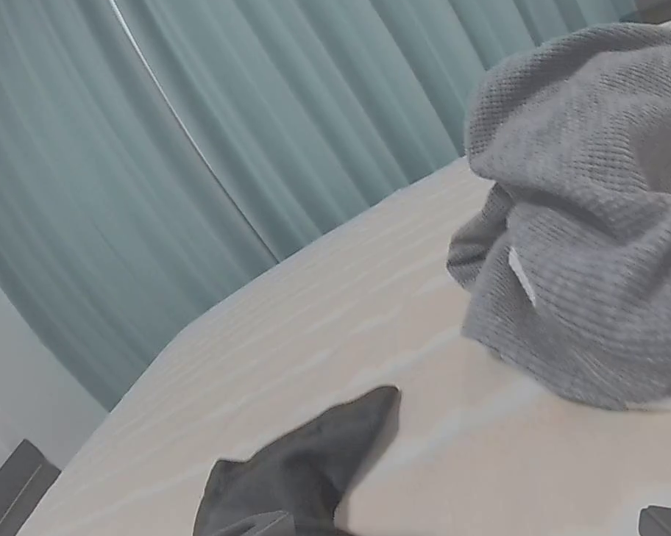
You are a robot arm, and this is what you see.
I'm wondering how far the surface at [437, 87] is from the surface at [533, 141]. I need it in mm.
About 1245 mm
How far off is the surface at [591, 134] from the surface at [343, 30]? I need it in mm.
About 1352 mm
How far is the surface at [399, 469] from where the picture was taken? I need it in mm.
About 147 mm
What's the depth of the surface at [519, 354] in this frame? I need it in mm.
About 129 mm
